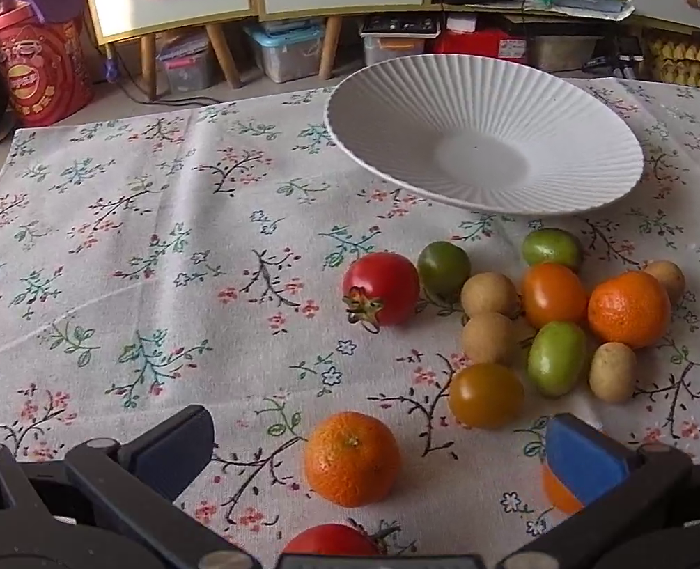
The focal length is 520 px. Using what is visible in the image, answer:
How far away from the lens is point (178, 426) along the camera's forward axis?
11.9 cm

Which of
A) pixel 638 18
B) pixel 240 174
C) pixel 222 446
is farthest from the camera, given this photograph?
pixel 638 18

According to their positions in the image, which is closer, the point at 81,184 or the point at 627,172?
the point at 627,172

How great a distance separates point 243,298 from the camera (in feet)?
0.887

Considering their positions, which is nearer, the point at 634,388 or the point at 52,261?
the point at 634,388

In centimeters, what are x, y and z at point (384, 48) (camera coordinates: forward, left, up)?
(116.0, -7.8, 57.0)

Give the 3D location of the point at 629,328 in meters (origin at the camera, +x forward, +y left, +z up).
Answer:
(0.213, -0.128, -0.020)

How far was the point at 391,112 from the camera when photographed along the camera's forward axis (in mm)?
351

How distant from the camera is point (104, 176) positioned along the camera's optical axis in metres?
0.360

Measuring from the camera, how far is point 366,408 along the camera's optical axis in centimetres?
22.2

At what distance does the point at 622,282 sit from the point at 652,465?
161 mm

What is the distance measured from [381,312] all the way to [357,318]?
1.4cm

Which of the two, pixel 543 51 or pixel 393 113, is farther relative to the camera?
pixel 543 51

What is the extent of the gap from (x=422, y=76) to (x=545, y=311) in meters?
0.226

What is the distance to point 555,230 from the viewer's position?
0.260m

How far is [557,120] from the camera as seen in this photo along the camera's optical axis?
0.351 m

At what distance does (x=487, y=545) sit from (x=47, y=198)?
375 millimetres

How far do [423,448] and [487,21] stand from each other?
121.0 cm

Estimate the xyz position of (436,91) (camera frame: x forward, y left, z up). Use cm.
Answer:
(37.4, -6.4, 14.8)

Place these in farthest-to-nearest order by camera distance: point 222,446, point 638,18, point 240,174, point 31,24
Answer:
point 638,18 > point 31,24 > point 240,174 > point 222,446

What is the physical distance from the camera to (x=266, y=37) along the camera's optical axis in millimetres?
1141

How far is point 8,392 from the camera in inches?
9.04

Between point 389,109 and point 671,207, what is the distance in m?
0.213
